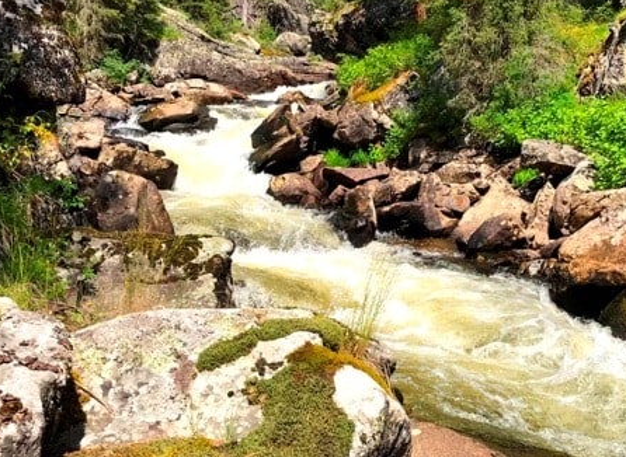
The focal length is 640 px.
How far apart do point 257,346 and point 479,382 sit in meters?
4.43

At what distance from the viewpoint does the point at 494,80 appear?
52.7ft

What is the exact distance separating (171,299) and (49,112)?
2.95m

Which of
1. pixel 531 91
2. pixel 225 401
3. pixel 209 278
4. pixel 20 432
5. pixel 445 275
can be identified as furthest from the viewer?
pixel 531 91

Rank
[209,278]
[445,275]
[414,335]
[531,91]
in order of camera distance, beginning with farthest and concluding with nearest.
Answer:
[531,91]
[445,275]
[414,335]
[209,278]

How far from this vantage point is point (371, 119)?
61.7 ft

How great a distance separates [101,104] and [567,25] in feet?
58.9

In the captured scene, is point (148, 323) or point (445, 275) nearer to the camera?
point (148, 323)

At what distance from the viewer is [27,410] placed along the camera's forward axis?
2955 millimetres

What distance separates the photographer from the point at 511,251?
12074mm

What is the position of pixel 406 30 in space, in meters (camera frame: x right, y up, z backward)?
(3.96, 8.43, -26.63)

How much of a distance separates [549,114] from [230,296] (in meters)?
10.8

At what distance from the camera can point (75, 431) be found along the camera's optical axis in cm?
352

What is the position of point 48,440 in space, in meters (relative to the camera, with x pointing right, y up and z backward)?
(-1.17, -0.95, -3.18)

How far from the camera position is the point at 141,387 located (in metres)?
3.76

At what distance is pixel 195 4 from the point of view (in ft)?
160

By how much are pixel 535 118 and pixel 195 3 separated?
39280mm

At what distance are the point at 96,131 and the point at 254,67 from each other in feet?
64.0

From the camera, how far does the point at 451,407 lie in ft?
22.4

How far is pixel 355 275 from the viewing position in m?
11.7

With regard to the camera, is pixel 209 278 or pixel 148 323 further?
pixel 209 278

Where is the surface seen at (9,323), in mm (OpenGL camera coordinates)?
(-1466, -456, -3455)

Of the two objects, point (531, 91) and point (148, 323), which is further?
point (531, 91)
